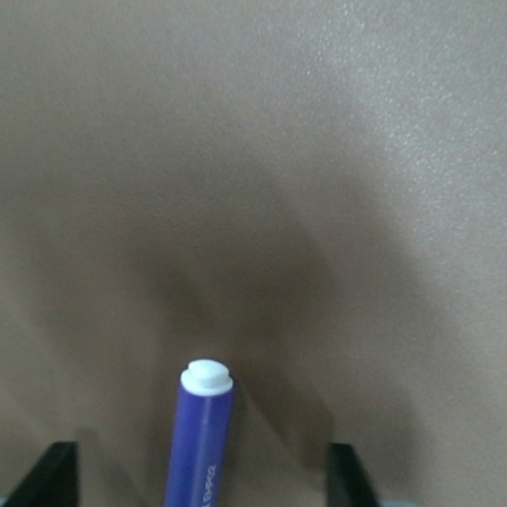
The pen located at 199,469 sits 0.6 inches from the gripper's fingertips.
